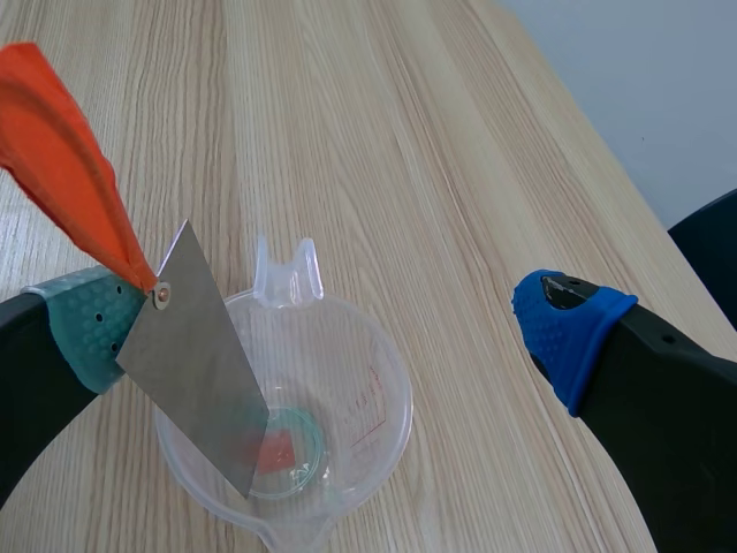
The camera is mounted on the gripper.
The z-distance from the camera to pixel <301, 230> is 32.1 cm.
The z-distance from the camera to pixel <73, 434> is 21.7 cm.
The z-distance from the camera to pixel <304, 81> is 42.0 cm.
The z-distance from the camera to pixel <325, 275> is 30.4 cm.
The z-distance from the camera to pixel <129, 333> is 9.8 cm.
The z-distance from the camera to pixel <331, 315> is 20.1 cm.
